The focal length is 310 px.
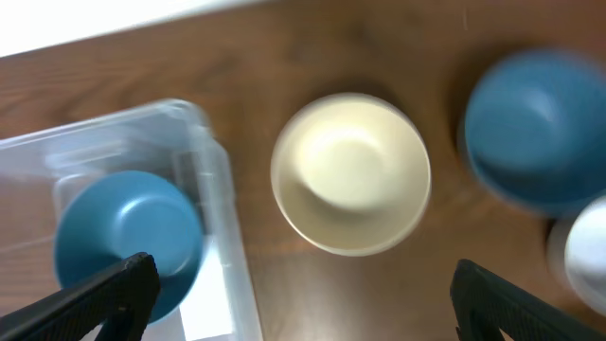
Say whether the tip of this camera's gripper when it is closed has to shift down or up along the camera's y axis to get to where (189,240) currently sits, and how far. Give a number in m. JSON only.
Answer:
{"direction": "down", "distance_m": 0.051}

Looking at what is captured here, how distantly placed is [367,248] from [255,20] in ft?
1.086

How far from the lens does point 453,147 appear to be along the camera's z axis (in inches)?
15.29

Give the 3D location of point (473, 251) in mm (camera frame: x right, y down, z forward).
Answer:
(214, 101, 376)

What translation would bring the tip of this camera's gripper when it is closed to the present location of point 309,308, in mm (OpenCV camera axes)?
(11, 139, 288)

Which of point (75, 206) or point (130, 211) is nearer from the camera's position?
point (75, 206)

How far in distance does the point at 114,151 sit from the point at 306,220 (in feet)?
0.747

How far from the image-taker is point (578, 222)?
337 millimetres

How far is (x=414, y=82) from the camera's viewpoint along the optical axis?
1.306 ft

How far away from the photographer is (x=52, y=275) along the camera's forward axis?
40.7 cm

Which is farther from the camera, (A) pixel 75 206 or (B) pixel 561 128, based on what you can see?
(B) pixel 561 128

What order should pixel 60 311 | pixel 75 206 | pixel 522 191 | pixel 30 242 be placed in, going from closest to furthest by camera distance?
pixel 60 311, pixel 75 206, pixel 522 191, pixel 30 242

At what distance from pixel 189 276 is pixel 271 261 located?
0.098 meters

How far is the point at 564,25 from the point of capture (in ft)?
1.287

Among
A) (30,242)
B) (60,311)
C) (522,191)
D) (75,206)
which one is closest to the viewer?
(60,311)

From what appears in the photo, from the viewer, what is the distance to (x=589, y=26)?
0.390 m

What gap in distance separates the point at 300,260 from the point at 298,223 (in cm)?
7.4

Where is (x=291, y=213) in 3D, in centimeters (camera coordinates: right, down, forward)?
(-1.0, 4.9, 33.7)

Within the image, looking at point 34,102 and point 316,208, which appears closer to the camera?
point 316,208

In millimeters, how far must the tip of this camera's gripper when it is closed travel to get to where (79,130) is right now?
274

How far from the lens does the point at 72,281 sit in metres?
0.324

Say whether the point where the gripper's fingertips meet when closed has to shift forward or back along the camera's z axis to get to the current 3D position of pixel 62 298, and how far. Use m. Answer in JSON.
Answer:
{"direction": "back", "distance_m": 0.031}

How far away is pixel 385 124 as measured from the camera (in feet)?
1.161

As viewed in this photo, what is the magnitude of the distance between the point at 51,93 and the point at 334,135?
40.1 cm

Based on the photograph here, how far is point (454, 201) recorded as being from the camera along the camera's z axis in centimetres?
38.2

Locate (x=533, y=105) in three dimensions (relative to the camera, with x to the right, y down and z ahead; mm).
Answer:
(291, -79, 380)

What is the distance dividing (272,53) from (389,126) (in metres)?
0.187
